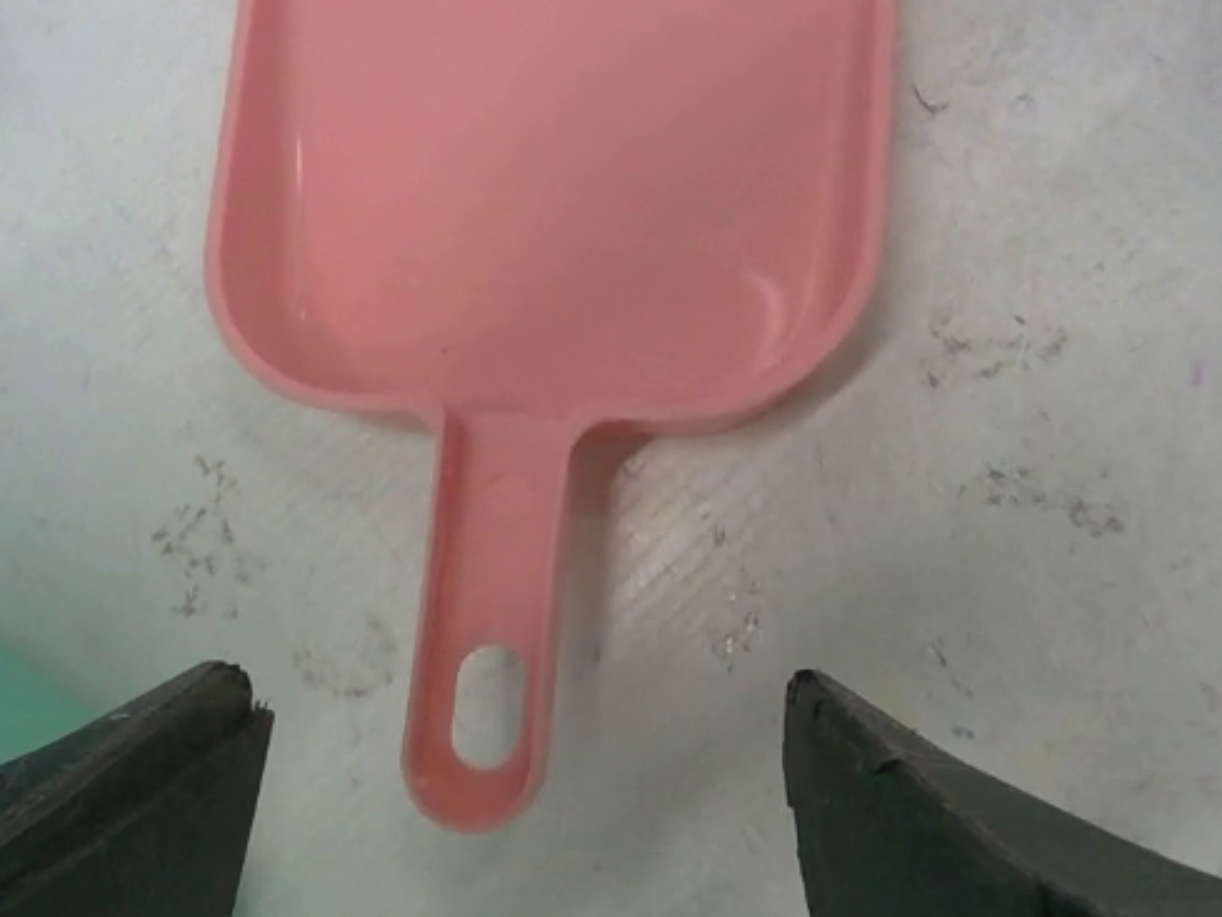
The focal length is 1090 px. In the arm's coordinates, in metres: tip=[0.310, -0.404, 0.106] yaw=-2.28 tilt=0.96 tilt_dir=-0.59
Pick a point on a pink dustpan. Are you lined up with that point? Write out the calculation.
Pink dustpan: pixel (553, 153)
Where the gripper would land if lowered straight down: (603, 669)
Error right in the image ≈ -0.010 m
Error up in the image ≈ 0.115 m
Image right, in the arm's axes = (cos(yaw), sin(yaw)) = (cos(-2.28), sin(-2.28)) = (-0.651, -0.759)
Image up, in the arm's axes = (-sin(yaw), cos(yaw)) = (0.759, -0.651)
Move = error right * image right + error up * image up = -0.010 * (-0.651, -0.759) + 0.115 * (0.759, -0.651) = (0.094, -0.067) m
Target = tip + move = (0.310, -0.404) + (0.094, -0.067) = (0.404, -0.471) m
Length of the move = sqrt(0.094^2 + (-0.067)^2) = 0.115 m
Lined up (within 0.02 m)? 0.115 >= 0.02, so no
